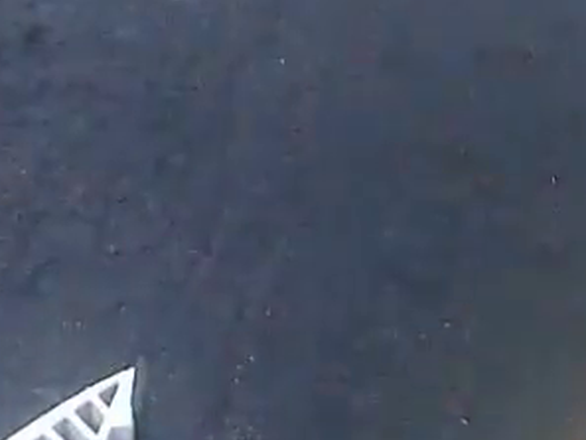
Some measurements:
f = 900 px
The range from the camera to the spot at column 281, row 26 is 276 mm.
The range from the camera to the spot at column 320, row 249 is 233 mm.
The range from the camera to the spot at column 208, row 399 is 205 mm.
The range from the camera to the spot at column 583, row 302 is 240 mm.
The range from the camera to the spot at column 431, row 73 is 276 mm.
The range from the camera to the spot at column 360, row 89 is 267 mm.
